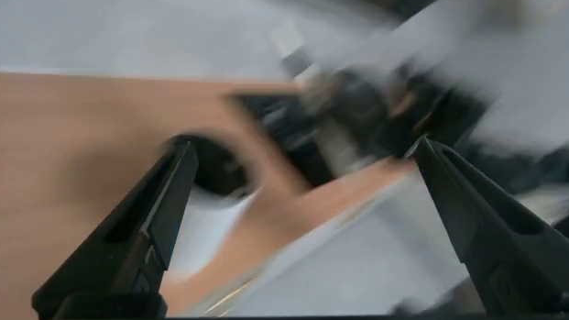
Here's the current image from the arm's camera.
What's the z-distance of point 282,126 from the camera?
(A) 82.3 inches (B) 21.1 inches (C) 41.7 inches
(C) 41.7 inches
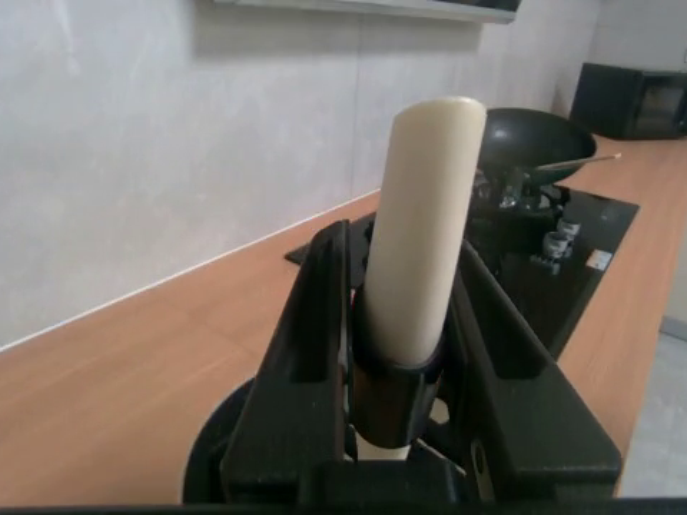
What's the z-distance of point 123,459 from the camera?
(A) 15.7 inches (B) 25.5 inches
(A) 15.7 inches
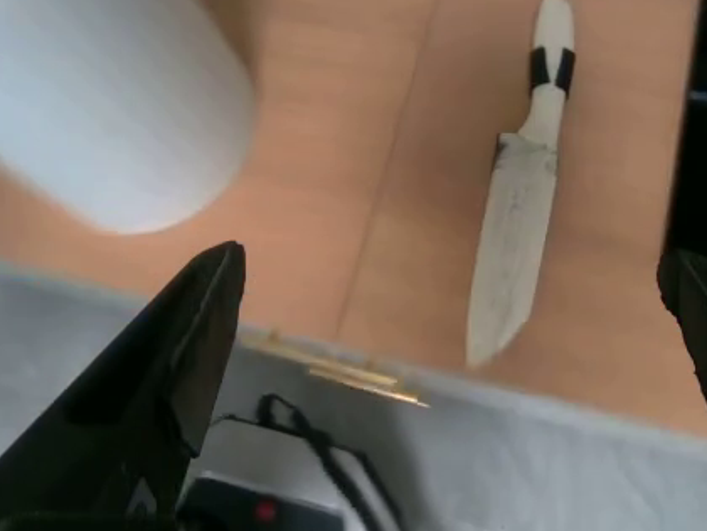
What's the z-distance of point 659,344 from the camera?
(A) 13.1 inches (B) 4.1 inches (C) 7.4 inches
(A) 13.1 inches
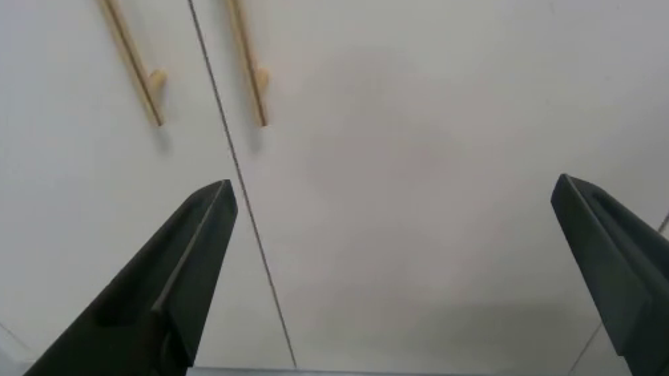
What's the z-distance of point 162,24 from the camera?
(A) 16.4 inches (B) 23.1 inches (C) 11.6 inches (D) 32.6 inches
(C) 11.6 inches
